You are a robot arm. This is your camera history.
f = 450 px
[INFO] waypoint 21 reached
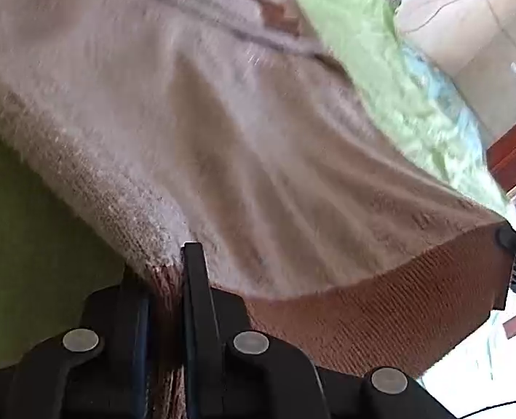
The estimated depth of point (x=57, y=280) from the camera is 0.180 metres.
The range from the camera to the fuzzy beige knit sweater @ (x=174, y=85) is 0.301 metres.
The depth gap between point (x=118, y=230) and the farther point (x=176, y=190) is 0.143 metres.
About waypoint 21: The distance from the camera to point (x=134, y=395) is 0.072 metres.
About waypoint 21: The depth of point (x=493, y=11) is 1.926 metres.
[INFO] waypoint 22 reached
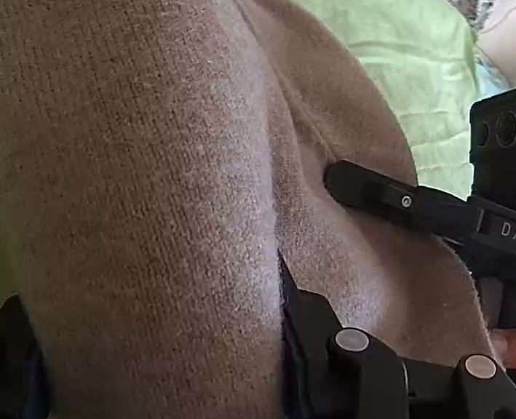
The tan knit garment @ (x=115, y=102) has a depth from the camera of 0.083 metres.
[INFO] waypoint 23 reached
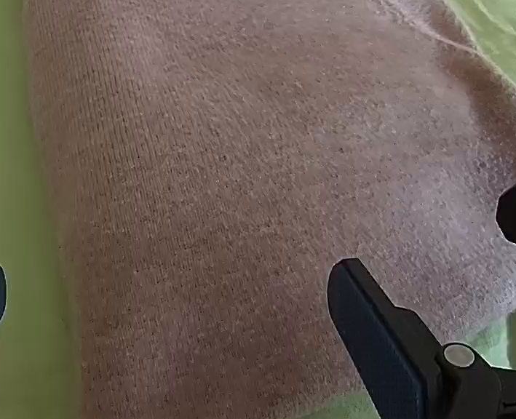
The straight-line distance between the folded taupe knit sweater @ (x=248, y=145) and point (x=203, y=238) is 0.038 metres.
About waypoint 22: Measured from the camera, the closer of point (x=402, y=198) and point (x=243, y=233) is point (x=243, y=233).
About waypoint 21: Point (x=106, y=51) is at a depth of 0.272 metres.
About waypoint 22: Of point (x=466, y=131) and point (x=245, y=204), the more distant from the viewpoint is point (x=466, y=131).
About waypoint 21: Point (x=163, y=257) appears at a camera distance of 0.110 metres.
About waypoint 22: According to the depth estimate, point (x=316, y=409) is 0.080 metres from the camera.
